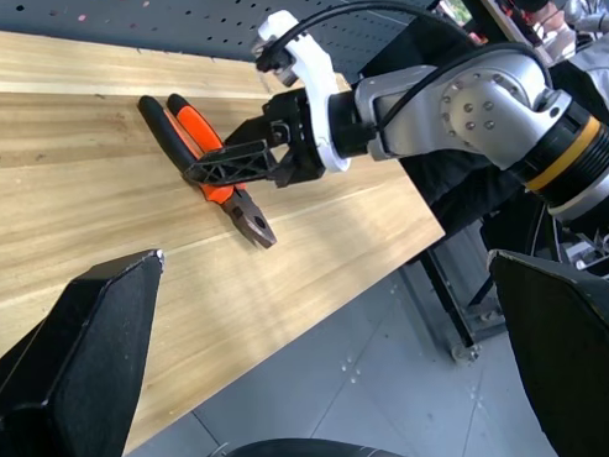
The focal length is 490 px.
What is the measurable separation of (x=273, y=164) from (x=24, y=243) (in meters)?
0.173

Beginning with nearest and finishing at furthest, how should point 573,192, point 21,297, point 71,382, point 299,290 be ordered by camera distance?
point 71,382 → point 21,297 → point 573,192 → point 299,290

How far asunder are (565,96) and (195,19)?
12.44 inches

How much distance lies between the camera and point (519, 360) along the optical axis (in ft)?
0.314

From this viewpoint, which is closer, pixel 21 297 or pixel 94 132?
pixel 21 297

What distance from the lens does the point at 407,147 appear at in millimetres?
340

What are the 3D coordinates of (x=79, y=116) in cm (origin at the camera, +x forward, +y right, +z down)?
(34.2, -16.0, -8.0)

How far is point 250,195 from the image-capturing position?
16.62 inches

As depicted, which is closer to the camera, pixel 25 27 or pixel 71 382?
pixel 71 382

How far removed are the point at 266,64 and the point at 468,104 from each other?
13.3 cm

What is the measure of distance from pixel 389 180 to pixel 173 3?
1.154 ft

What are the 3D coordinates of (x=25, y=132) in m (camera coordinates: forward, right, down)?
(0.305, -0.178, -0.061)

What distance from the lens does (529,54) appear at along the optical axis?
30.0cm

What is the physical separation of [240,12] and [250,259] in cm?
25.7

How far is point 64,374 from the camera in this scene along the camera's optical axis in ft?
0.201

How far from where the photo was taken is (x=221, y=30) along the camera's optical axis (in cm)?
48.4

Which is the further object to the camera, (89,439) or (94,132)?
(94,132)

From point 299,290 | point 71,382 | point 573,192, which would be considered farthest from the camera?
point 299,290

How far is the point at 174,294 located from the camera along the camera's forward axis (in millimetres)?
314

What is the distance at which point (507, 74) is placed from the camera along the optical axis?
291 mm

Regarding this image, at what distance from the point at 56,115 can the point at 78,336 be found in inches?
12.23

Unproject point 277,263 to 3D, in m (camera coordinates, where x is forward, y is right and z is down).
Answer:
(0.398, -0.022, 0.029)

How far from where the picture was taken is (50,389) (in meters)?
0.059
